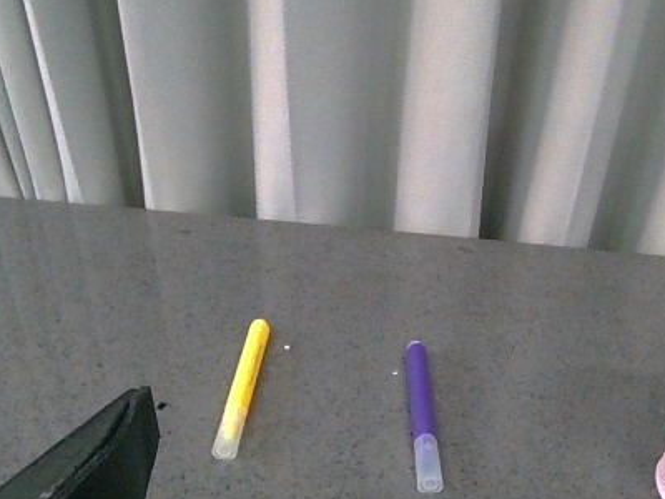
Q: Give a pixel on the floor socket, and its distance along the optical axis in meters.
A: No floor socket in view, so I can't say.
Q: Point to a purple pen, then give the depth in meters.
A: (419,413), 0.443 m
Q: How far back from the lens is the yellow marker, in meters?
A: Depth: 0.457 m.
